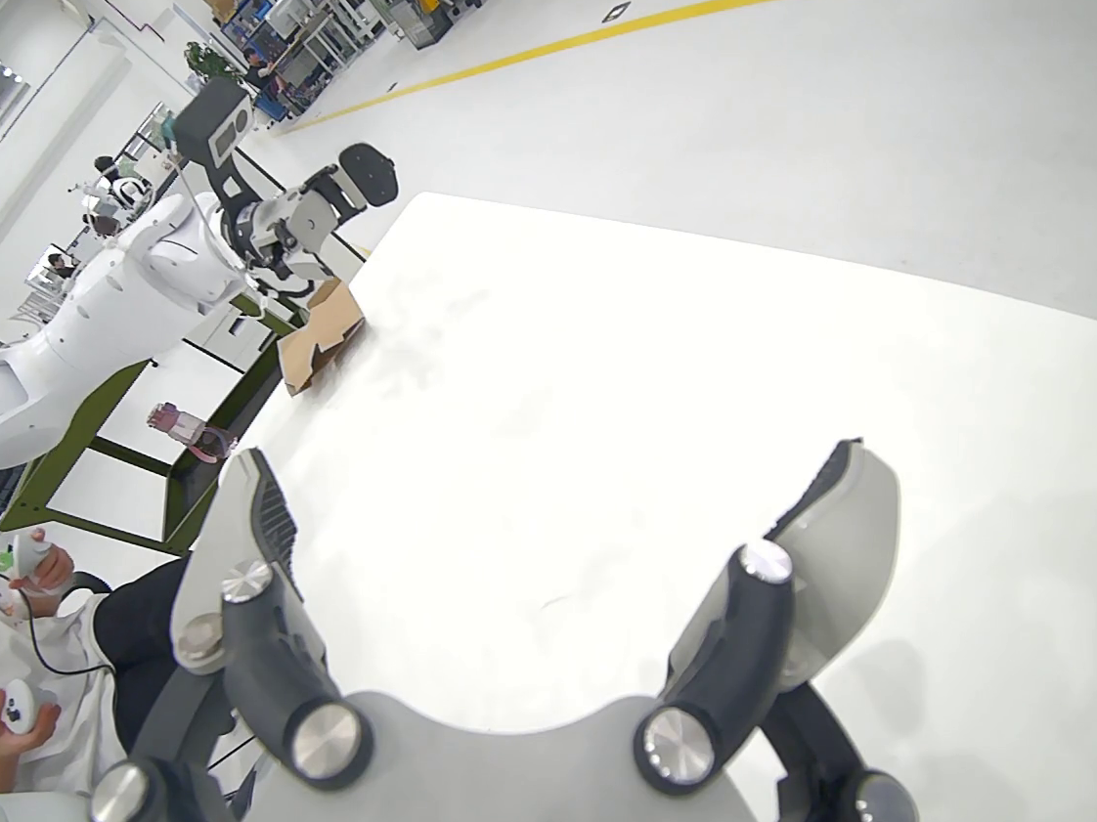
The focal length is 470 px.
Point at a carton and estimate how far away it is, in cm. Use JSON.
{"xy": [308, 349], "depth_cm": 67.6}
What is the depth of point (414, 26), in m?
3.698
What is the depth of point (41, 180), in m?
4.596
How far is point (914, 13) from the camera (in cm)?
112.9
